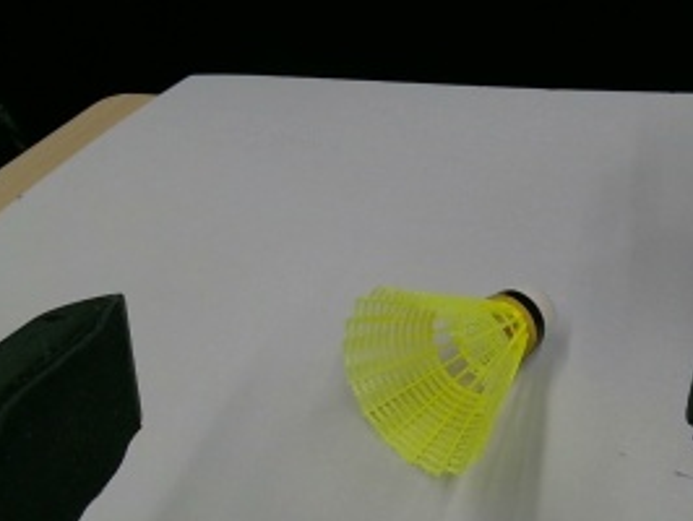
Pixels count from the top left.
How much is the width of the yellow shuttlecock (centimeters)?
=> ~6 cm
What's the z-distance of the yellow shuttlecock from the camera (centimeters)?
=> ~23 cm
